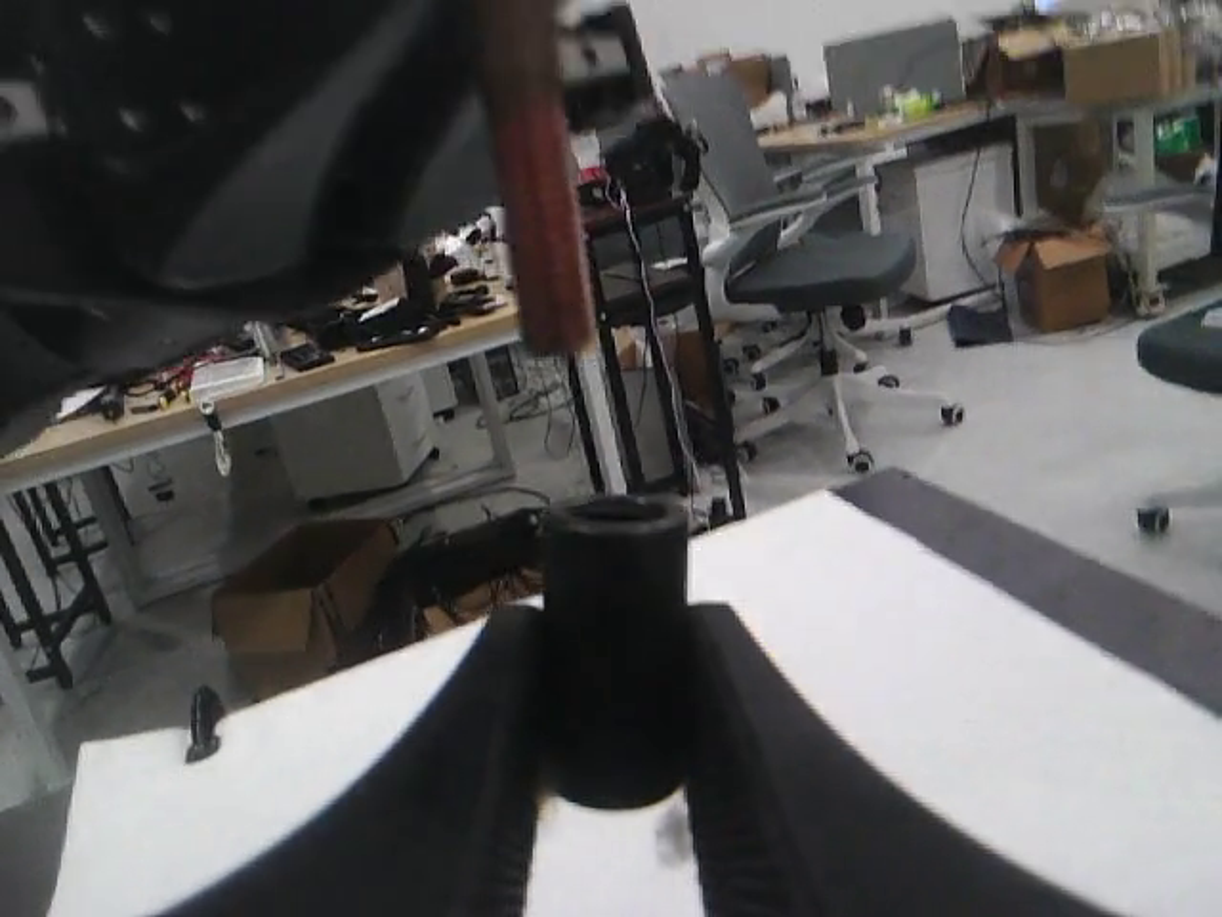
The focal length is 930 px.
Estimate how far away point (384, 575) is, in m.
2.225
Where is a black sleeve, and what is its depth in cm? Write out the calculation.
Pixel: (611, 650)
Endpoints: (614, 495), (614, 809)
Apparent size = 809 - 495 = 314 px
Actual size ≈ 3.6 cm
Distance from the camera = focal length · actual size / apparent size = 930 · 3.6 / 314 = 10.7 cm
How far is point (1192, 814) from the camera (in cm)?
42.8
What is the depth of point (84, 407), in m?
1.759
